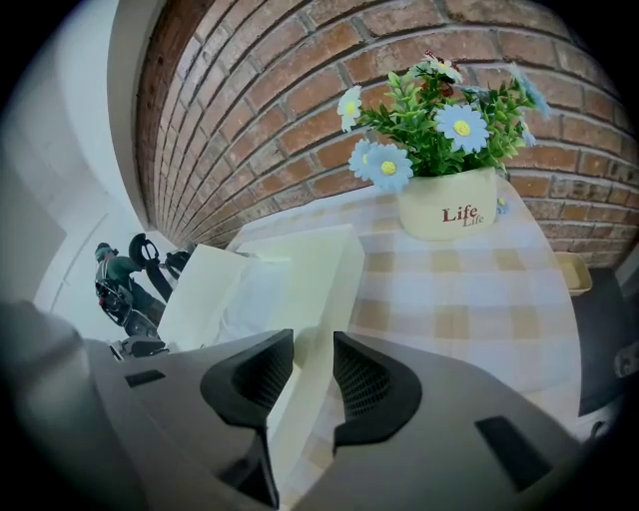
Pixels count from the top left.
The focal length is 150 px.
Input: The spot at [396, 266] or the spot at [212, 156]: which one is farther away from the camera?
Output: spot at [212, 156]
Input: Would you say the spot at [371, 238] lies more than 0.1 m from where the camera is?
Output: Yes.
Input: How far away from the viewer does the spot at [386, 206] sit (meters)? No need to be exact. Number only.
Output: 0.24
